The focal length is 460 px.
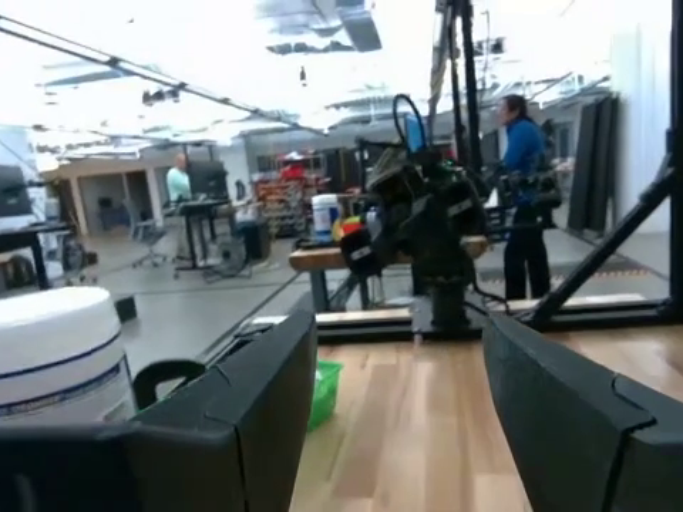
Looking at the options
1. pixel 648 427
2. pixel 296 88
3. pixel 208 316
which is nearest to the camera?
pixel 648 427

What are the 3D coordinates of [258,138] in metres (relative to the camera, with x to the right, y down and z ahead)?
(-0.939, -1.336, 5.317)

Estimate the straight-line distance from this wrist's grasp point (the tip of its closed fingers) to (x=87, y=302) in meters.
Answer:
0.294

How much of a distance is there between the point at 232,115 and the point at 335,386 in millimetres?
5155

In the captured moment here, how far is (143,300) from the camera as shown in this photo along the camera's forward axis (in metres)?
4.589

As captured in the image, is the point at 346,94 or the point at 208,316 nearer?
the point at 208,316

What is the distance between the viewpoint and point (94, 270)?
16.751 ft

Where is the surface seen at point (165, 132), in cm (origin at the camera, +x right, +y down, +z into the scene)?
(-197.4, -138.8, 530.8)

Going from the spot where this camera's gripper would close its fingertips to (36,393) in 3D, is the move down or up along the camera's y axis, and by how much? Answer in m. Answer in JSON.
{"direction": "down", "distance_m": 0.066}

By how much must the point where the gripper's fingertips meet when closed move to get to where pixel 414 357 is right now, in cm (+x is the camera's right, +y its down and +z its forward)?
(8.6, 12.1, 52.3)

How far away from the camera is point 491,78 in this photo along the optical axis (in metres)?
4.672

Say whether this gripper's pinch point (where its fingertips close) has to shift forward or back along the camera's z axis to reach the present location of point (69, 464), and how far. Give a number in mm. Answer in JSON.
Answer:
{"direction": "back", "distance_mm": 74}

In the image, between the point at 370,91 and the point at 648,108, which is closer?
the point at 648,108

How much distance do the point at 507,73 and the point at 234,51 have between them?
2.895 meters

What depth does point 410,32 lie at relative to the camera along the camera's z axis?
15.904ft

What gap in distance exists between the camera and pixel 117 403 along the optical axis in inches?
13.19

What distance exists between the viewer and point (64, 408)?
30.6 cm

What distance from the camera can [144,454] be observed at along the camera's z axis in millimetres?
36

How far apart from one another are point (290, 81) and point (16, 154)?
8.901 ft

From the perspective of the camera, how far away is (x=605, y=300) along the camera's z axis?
72.5cm

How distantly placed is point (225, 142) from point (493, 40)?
3082mm

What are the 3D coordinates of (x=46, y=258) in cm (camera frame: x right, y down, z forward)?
(-272.1, 2.1, 437.9)

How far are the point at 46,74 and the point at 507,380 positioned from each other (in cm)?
598.1

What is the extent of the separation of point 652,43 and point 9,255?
5.743 meters

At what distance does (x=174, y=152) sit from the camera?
538.1 cm

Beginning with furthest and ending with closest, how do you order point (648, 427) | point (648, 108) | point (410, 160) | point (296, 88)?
point (296, 88)
point (648, 108)
point (410, 160)
point (648, 427)

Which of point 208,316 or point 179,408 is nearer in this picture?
point 179,408
